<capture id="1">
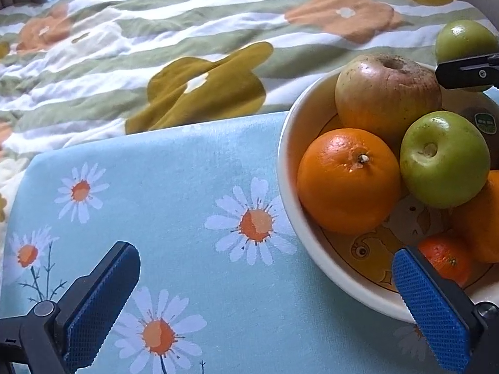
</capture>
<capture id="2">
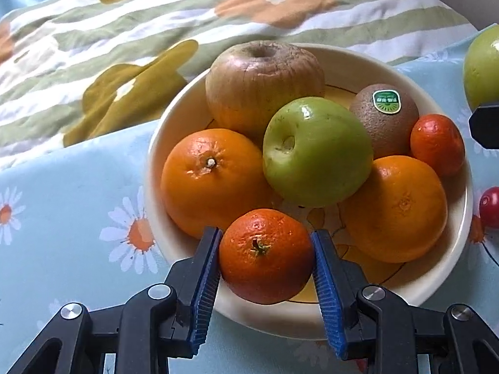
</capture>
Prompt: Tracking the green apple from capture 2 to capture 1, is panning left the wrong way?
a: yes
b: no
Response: a

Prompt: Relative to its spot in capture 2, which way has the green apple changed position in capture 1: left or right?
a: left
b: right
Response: b

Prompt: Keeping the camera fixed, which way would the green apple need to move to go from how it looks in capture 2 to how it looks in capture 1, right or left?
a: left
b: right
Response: b

